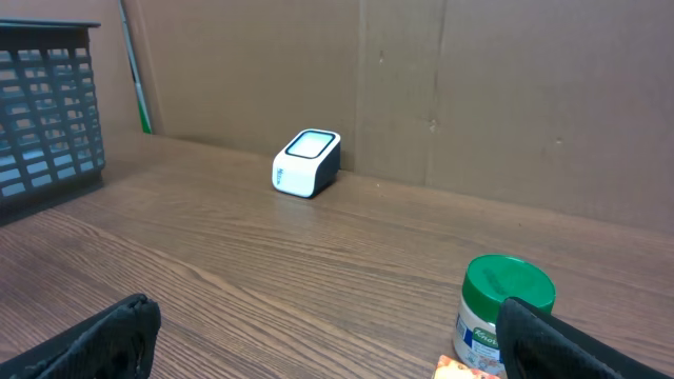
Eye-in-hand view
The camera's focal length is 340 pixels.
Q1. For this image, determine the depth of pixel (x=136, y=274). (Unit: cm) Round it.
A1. 41 cm from the camera.

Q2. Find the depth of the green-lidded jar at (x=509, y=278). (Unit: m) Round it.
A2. That's 0.27 m.

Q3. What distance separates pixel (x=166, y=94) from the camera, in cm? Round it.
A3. It's roughly 95 cm from the lens.

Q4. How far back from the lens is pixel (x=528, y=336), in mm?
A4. About 80 mm.

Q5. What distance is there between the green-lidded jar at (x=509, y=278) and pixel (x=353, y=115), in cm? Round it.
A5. I'd say 46 cm.

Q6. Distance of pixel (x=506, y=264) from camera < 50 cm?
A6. yes

